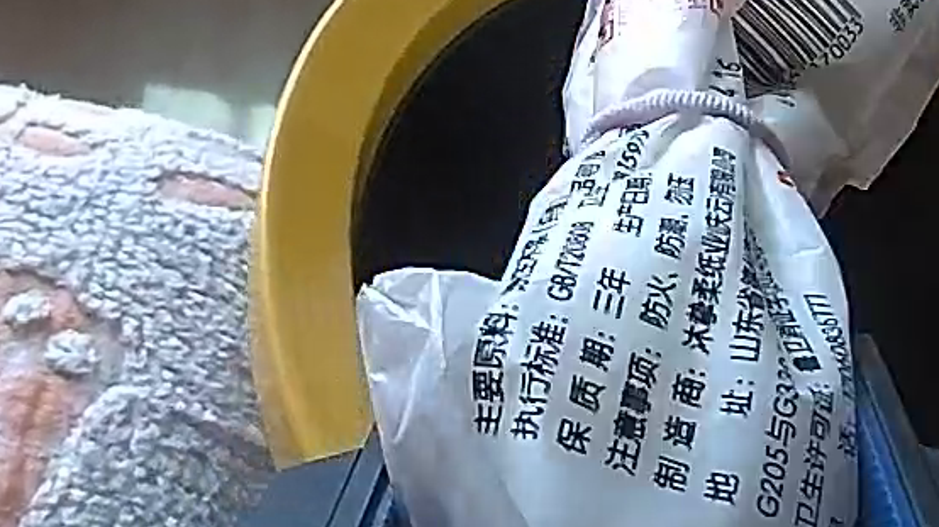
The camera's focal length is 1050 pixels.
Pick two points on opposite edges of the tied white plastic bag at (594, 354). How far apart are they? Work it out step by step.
Actual size ≈ 5.2 cm
Endpoints: (362, 329), (852, 382)
Apparent size = √((852 − 362)² + (382 − 329)²) = 493 px
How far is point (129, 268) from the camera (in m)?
0.224
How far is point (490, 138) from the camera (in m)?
0.252
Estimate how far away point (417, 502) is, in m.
0.095
